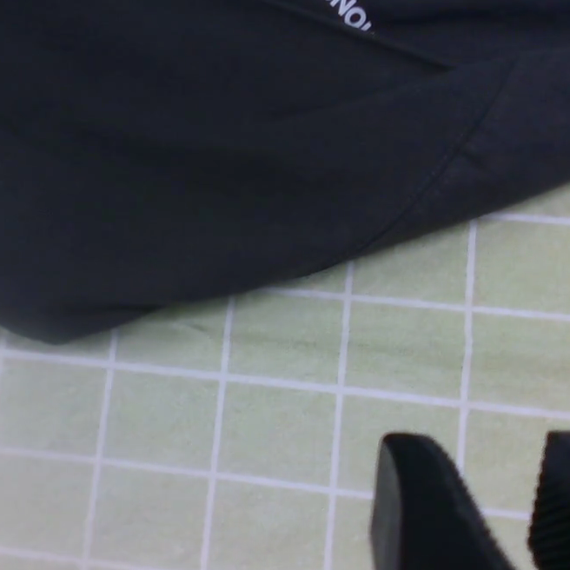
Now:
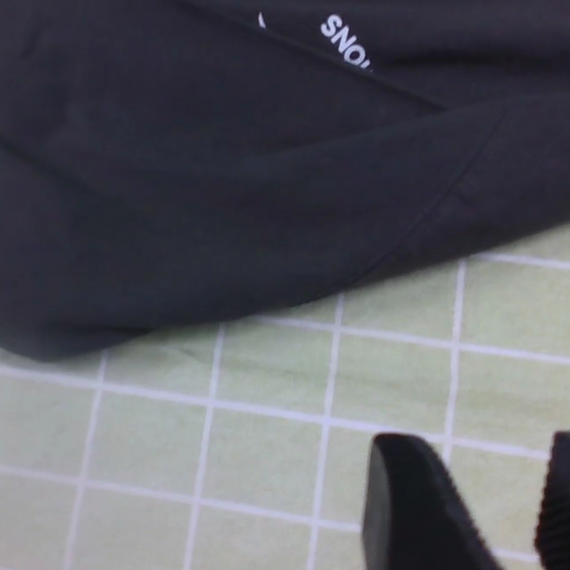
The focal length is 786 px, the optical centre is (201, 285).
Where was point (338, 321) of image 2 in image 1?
[348, 290]
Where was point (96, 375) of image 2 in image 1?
[108, 355]
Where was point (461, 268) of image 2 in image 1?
[472, 229]
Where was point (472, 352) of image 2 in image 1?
[485, 314]
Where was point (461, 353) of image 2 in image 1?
[475, 316]
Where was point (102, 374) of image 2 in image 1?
[113, 353]
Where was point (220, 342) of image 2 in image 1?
[230, 316]
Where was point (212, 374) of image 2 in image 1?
[223, 348]
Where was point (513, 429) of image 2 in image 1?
[530, 390]
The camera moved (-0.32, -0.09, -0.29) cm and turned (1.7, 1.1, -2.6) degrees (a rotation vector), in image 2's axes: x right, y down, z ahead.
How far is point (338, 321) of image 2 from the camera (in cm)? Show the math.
Match in image 1: (348, 290)
Lens distortion: small
Corrected for the turn = (348, 290) rotated by (-1.7, -1.1, 2.6) degrees = (332, 320)
Parallax in x = 332 - 338 = -6 px, too small to triangulate
Depth ≈ 33.5 cm
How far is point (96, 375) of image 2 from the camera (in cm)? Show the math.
Match in image 1: (108, 355)
Lens distortion: small
Corrected for the turn = (108, 355) rotated by (-1.7, -1.1, 2.6) degrees = (89, 374)
Parallax in x = 89 - 96 = -7 px, too small to triangulate
Depth ≈ 33.7 cm
